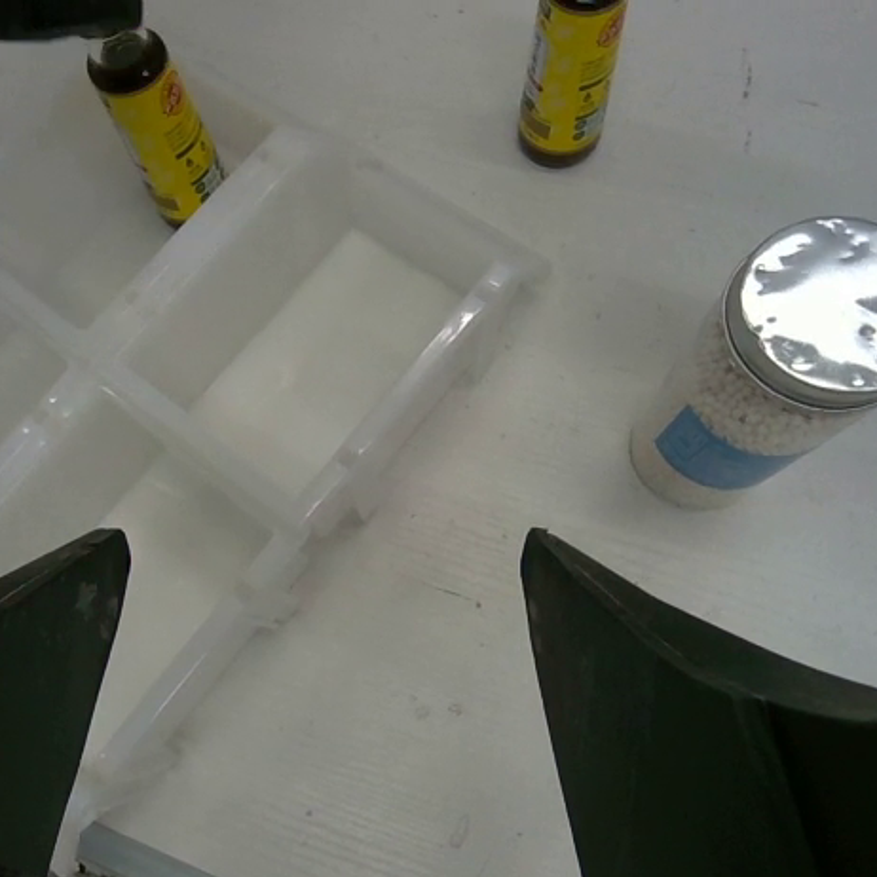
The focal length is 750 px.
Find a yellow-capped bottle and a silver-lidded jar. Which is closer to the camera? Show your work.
Yellow-capped bottle: pixel (131, 71), depth ≈ 31.7 cm
Silver-lidded jar: pixel (828, 323), depth ≈ 21.1 cm
Comparison: 21.1 < 31.7
Closer: silver-lidded jar
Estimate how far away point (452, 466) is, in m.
0.37
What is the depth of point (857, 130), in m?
0.39
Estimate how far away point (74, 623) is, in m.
0.12
